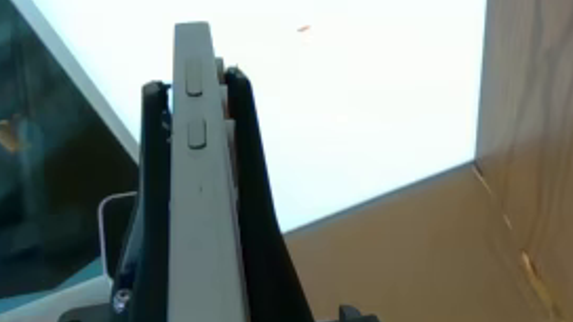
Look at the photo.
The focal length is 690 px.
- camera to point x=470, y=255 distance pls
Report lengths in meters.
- Depth: 0.844m.
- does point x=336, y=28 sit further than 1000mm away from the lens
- no
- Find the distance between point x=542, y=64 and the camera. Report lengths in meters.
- Roughly 0.590m.
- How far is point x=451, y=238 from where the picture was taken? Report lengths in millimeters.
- Looks like 860mm.
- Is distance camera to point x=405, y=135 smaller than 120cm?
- yes
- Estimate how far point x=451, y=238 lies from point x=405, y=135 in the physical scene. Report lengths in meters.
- Just about 0.150m.
